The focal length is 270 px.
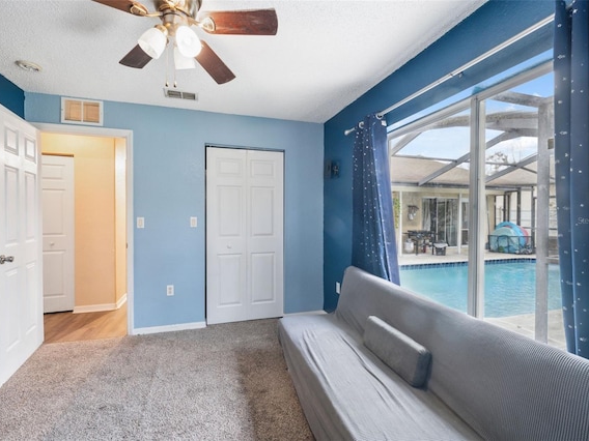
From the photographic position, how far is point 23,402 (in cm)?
174

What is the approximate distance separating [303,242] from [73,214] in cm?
300

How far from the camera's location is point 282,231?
11.0 feet

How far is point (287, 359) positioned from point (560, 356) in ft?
5.02

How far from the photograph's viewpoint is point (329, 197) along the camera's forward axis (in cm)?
337

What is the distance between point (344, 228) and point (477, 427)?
6.70ft

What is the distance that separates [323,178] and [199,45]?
7.66 feet

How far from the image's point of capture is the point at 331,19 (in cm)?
161

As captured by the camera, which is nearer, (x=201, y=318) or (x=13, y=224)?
(x=13, y=224)

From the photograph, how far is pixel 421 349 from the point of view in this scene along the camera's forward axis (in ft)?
4.81

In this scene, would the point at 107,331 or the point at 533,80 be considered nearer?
the point at 533,80

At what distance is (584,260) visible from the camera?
3.48 ft

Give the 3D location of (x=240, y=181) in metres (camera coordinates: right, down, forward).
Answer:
(-0.65, -0.46, 3.18)

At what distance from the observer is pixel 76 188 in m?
3.39

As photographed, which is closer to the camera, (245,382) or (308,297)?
(245,382)

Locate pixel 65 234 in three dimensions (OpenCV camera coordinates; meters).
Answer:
(-2.95, 0.18, 3.35)

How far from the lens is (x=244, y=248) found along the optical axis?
3.22m

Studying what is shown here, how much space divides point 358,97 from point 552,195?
184 cm

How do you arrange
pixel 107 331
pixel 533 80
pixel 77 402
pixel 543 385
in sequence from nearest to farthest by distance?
pixel 543 385
pixel 533 80
pixel 77 402
pixel 107 331

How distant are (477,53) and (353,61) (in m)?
0.81

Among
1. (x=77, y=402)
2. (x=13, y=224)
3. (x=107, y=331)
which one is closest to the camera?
(x=77, y=402)

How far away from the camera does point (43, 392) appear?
1838mm

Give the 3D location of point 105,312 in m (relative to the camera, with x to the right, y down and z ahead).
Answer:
(-2.48, 1.20, 3.41)
